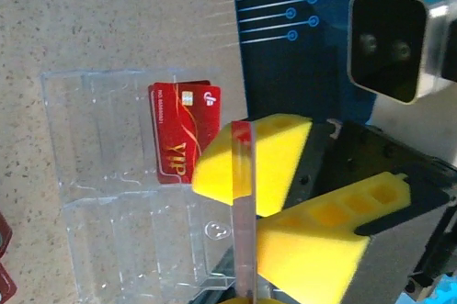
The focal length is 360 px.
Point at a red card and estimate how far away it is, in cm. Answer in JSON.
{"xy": [183, 130], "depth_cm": 28.8}
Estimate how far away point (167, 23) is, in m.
0.416
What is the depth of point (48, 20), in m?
0.263
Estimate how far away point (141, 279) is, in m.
0.368
